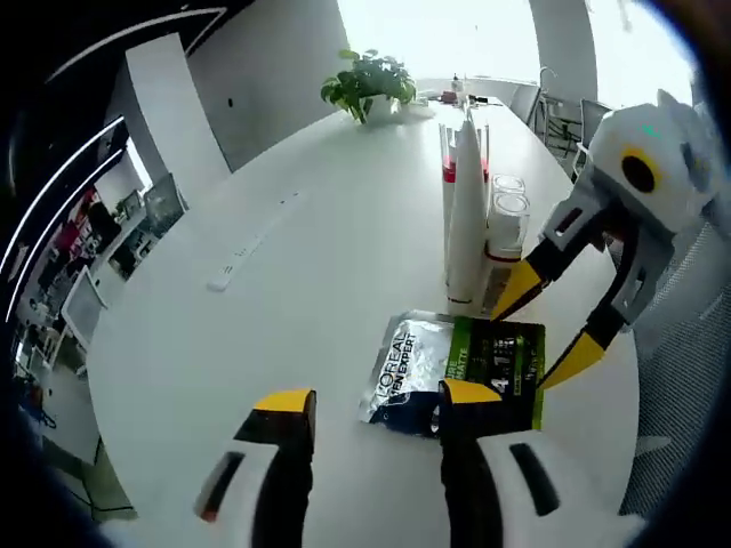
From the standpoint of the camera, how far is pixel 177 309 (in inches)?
12.89

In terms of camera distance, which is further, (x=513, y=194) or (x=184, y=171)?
(x=184, y=171)

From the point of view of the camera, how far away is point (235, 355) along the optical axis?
0.24 meters

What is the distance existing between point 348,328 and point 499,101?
163.5 centimetres

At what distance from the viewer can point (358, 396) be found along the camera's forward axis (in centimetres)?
19.4

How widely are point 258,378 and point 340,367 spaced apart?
0.09m

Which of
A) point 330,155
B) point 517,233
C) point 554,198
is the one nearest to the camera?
point 517,233

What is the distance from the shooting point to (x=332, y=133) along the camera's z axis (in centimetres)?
87.7

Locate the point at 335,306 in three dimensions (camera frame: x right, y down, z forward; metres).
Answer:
(-0.040, 0.036, 0.267)

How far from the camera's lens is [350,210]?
1.300 feet

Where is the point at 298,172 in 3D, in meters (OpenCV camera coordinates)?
(-0.197, -0.277, 0.599)

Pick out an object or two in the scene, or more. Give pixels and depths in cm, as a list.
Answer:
- potted plant (367, 79): 66.5 cm
- white table (320, 252): 33.6 cm
- flat white power strip (229, 268): 36.7 cm

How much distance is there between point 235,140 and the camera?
2.54m

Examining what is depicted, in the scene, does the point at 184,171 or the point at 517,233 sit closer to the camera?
the point at 517,233

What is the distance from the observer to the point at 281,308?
0.28 meters

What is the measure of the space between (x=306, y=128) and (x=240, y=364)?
131.1 cm

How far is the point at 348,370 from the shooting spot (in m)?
0.21

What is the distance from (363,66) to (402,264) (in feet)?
2.76
